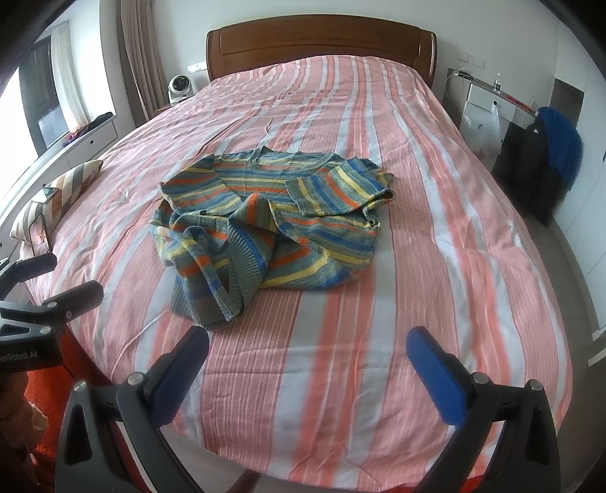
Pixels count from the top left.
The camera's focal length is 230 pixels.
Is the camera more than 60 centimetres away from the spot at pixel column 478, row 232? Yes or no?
No.

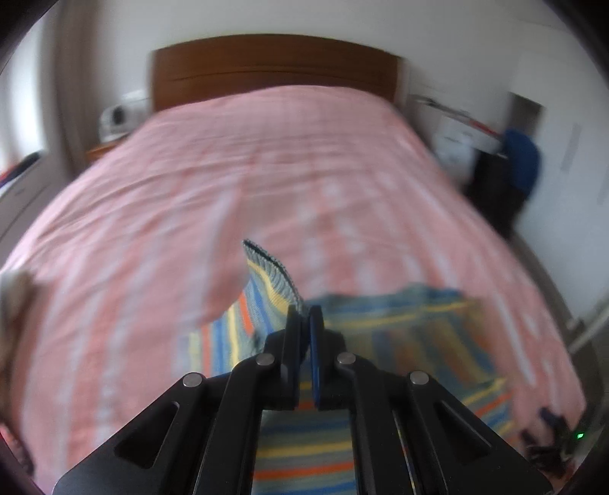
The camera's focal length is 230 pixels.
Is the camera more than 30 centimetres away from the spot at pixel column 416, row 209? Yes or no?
Yes.

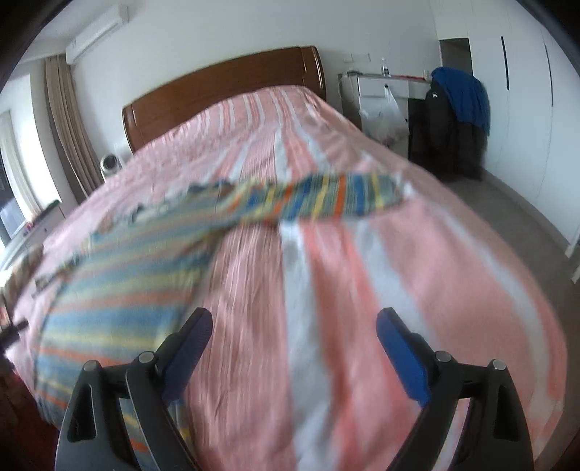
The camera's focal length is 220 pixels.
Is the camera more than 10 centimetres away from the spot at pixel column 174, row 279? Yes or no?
Yes.

